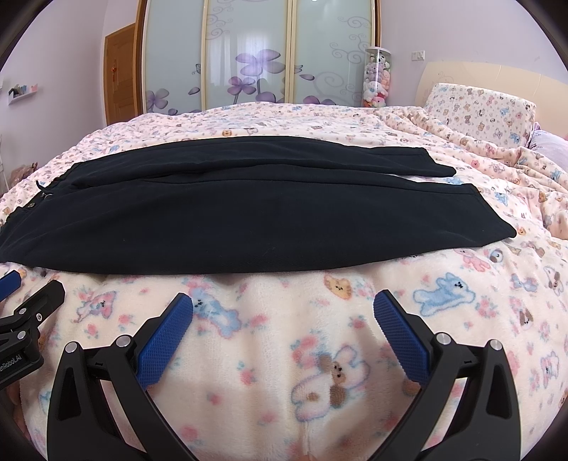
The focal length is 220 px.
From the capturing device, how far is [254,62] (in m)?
1.627

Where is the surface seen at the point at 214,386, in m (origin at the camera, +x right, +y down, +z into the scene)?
(-0.033, 0.073, 0.079)

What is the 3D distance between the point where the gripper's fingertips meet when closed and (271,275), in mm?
19

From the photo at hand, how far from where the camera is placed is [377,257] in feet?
0.500

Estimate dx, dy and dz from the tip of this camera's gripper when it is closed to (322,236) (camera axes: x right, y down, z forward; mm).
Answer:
(29, -32, 39)

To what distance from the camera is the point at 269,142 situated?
0.380 meters

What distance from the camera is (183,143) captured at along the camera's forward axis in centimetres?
39.4

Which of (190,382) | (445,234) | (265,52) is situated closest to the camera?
(190,382)

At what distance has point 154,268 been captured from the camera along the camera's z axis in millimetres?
133

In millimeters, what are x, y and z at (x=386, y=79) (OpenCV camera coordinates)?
(942, -1401, 1497)

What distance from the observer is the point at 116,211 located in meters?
0.178

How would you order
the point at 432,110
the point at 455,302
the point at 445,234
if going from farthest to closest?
the point at 432,110 → the point at 445,234 → the point at 455,302

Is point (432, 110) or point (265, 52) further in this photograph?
point (265, 52)

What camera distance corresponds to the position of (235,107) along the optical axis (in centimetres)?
107.8

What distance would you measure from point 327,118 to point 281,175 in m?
0.634

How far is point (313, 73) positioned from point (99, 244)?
2.259 m

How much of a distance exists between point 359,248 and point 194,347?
13.0 cm

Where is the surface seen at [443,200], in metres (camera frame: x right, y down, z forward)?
(0.212, -0.040, 0.234)

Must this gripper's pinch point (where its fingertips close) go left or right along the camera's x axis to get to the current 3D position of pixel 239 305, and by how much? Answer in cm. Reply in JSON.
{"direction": "left", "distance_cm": 2.8}

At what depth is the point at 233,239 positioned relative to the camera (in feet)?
0.531

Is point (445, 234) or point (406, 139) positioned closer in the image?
point (445, 234)

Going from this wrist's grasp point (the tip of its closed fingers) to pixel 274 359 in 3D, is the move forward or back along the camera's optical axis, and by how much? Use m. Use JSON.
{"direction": "back", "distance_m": 0.034}

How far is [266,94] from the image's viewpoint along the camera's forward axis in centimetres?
183.0

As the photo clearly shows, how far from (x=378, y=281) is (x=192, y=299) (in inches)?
4.81

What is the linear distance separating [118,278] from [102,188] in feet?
0.588

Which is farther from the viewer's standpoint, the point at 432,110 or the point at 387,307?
the point at 432,110

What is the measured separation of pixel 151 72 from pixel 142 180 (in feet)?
7.777
